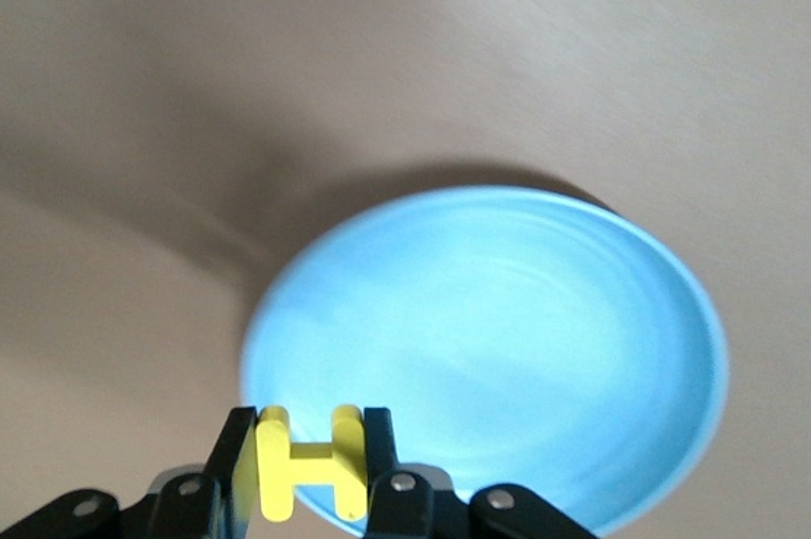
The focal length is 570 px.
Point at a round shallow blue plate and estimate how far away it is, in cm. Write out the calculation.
Location: (540, 347)
Edge pixels: (287, 267), (720, 419)
Apparent size = sqrt((720 - 287)^2 + (419 - 267)^2) = 459 px
Physical size: about 18.9 cm
Distance = focal length * physical size / apparent size = 570 * 18.9 / 459 = 23.5 cm
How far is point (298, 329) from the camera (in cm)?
24.4
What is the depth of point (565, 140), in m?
0.21
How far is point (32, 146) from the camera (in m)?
0.23
